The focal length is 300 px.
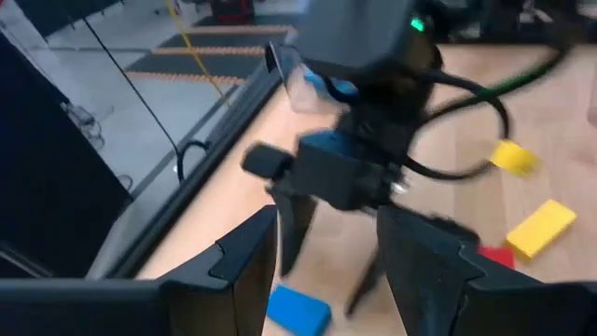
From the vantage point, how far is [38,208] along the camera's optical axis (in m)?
1.11

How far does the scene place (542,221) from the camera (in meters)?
0.28

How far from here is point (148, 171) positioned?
6.298 feet

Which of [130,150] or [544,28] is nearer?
[544,28]

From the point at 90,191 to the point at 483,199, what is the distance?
5.141 ft

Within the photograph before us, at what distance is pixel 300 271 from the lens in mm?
294

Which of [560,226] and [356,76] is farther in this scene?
[560,226]

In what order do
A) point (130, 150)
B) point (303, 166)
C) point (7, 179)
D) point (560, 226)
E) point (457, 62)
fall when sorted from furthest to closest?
point (130, 150) > point (7, 179) > point (457, 62) > point (560, 226) > point (303, 166)

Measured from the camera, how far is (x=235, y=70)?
2695 mm

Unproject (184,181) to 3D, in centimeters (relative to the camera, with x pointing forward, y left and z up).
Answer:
(38.6, 14.9, -1.3)

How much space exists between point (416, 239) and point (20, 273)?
142.3 centimetres

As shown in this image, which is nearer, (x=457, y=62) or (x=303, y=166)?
(x=303, y=166)

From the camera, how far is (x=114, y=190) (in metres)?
1.54

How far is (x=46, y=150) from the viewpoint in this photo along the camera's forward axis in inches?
46.43

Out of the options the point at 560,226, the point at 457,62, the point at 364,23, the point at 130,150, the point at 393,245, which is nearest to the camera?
the point at 393,245

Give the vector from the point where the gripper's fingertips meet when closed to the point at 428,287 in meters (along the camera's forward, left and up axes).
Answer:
(-0.037, -0.021, -0.009)

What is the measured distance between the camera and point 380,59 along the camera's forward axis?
0.14 metres

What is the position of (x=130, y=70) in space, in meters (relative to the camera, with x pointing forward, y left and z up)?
(3.139, 1.790, 1.058)

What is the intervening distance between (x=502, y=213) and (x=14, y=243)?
4.482ft

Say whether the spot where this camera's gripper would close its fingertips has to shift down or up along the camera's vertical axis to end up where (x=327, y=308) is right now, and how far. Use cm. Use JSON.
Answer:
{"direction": "down", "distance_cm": 9.0}

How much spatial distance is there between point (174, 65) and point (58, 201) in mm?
2206

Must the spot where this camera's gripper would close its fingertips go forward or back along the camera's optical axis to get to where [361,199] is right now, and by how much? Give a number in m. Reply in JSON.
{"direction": "forward", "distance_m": 0.054}

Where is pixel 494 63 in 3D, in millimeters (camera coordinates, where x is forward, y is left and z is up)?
(504, -326, 181)

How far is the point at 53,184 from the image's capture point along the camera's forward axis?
3.910 ft

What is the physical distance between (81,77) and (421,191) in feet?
12.87

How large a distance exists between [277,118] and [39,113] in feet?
3.95

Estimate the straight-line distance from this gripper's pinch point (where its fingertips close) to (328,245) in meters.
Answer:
0.21
